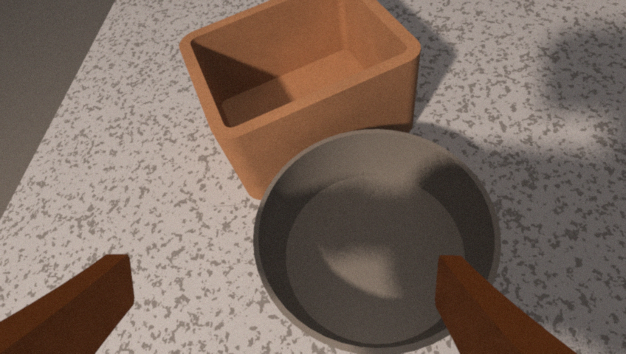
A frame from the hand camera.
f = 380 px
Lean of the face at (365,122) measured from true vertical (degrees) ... 0
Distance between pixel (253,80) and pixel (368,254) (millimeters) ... 140
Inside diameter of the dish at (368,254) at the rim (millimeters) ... 97
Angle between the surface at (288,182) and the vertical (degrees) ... 9
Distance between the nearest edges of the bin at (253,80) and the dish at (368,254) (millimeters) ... 5
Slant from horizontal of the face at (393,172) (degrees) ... 74
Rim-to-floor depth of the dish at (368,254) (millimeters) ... 29
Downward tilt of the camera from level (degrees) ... 56
